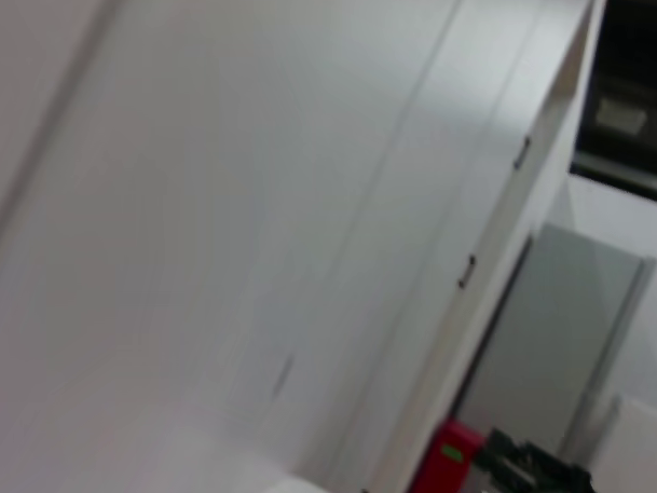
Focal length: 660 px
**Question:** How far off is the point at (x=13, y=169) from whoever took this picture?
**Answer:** I'd estimate 24.6 cm.

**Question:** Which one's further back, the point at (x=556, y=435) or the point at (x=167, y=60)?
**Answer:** The point at (x=556, y=435) is more distant.

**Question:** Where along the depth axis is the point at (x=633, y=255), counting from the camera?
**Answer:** Roughly 199.0 cm.

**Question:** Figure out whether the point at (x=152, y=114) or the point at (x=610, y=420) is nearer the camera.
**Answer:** The point at (x=152, y=114) is closest.

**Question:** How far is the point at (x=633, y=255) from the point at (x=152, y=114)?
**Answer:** roughly 195.2 cm

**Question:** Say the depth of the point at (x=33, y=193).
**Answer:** The point at (x=33, y=193) sits about 25.9 cm away.

